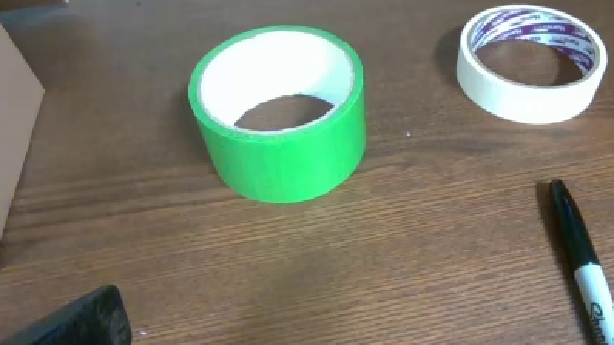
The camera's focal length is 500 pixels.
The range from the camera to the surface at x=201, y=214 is 0.27 m.
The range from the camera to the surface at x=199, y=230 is 0.27 m.
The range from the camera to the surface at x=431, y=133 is 0.29 m.
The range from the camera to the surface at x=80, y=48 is 0.38 m.
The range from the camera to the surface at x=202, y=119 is 0.25 m.
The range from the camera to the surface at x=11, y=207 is 0.29 m.
